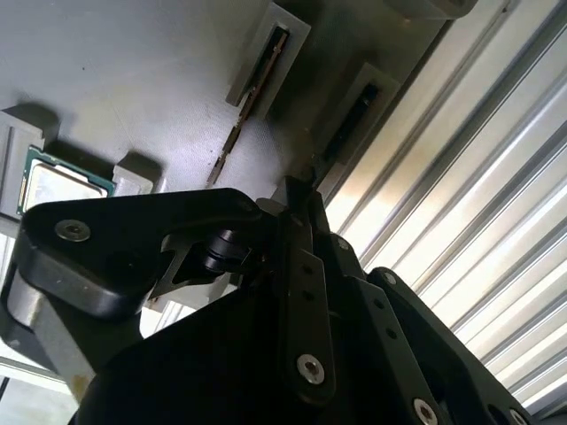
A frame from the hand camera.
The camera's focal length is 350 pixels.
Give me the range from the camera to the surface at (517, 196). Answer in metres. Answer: About 0.172 metres
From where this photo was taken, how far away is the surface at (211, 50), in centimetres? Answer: About 13.4 centimetres
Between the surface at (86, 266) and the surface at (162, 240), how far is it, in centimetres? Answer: About 1.9 centimetres
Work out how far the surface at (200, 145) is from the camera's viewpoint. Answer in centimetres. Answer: About 15.3 centimetres
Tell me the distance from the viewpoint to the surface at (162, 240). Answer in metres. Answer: About 0.084 metres
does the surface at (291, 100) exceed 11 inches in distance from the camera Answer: No
